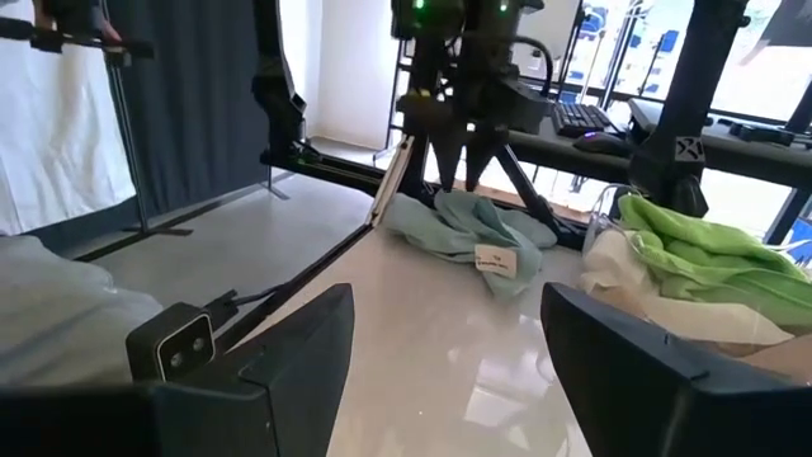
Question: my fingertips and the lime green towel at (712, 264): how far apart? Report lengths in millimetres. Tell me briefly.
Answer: Around 433 millimeters, I'd say.

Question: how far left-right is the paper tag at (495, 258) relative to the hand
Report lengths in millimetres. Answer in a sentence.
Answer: It comes to 80 millimeters right.

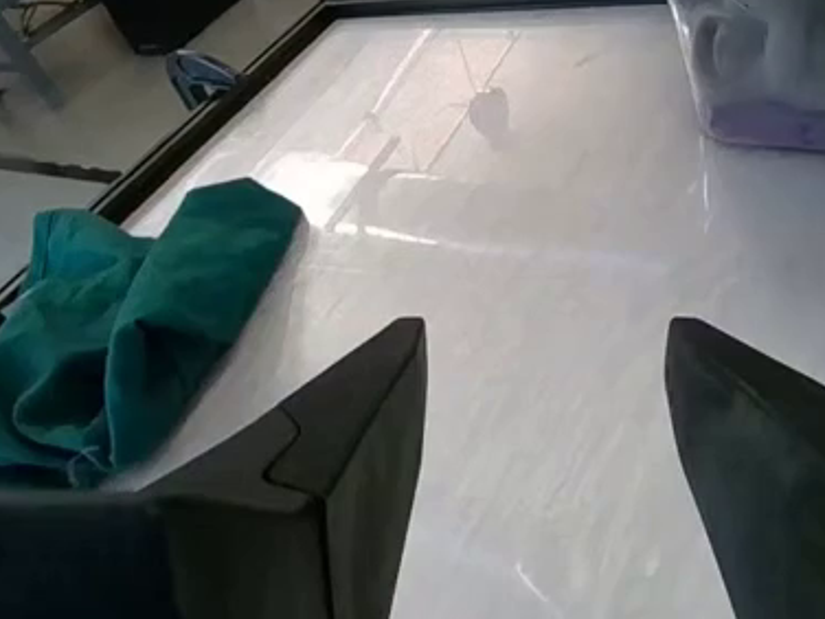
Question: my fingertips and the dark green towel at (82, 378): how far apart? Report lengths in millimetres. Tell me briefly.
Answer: Around 331 millimeters, I'd say.

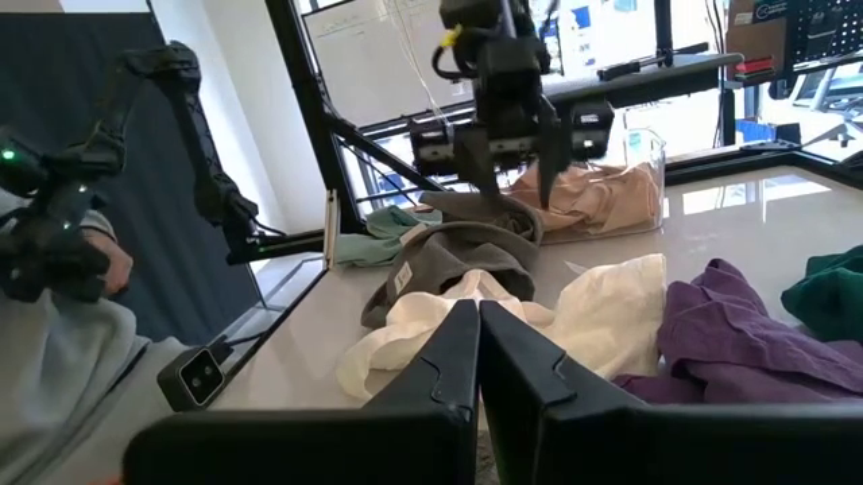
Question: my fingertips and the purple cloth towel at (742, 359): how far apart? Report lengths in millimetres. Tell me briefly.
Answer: Around 204 millimeters, I'd say.

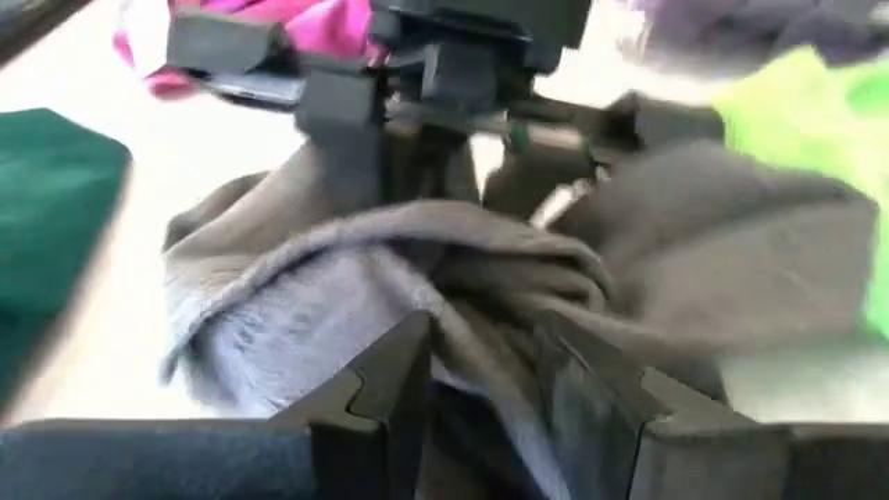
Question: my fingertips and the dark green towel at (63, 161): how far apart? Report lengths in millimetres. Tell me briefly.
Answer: Around 238 millimeters, I'd say.

